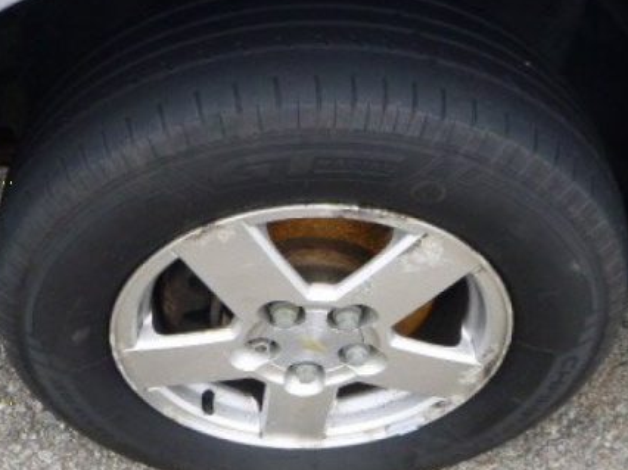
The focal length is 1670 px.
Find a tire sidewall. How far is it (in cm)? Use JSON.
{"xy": [317, 174], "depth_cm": 169.4}
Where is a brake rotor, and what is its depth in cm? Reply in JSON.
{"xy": [304, 257], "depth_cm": 187.8}
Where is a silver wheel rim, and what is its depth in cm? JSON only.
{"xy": [311, 333], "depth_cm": 188.8}
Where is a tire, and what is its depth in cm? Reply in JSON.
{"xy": [308, 148], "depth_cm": 166.7}
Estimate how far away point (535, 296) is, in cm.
182.6
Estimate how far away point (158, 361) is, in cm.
191.4
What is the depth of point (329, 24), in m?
1.685
